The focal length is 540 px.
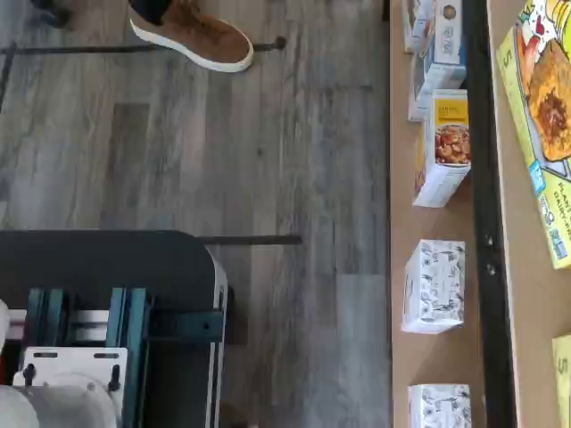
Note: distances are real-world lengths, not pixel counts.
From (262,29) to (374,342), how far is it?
0.742m

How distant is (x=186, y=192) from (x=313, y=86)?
0.363 m

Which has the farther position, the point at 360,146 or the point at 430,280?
the point at 360,146

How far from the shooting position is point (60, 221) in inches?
44.85

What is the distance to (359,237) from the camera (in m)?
1.076

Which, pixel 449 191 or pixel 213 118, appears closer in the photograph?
pixel 449 191

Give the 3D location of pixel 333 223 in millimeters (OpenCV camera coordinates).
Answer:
(81, -1, 1089)

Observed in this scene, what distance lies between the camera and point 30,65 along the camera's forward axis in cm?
124.9

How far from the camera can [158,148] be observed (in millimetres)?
1166

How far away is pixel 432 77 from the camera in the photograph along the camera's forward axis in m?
0.907

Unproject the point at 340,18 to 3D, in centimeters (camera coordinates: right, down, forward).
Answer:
(10.8, -46.9, 123.4)

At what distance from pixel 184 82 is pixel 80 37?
0.941 feet

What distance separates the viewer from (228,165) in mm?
1143

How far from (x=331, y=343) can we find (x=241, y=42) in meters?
0.680

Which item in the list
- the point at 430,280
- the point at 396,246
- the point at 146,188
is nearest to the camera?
the point at 430,280

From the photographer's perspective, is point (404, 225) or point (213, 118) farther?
point (213, 118)

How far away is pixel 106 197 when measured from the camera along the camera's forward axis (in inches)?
45.03

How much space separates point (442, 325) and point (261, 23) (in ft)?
2.638

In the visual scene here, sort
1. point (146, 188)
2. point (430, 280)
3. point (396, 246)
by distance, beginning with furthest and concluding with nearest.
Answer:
point (146, 188) > point (396, 246) > point (430, 280)

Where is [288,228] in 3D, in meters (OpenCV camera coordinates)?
(-0.009, 0.010, 1.093)

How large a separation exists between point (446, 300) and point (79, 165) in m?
0.815

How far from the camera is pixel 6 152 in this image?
1195 millimetres

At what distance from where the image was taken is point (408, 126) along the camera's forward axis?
1043 millimetres
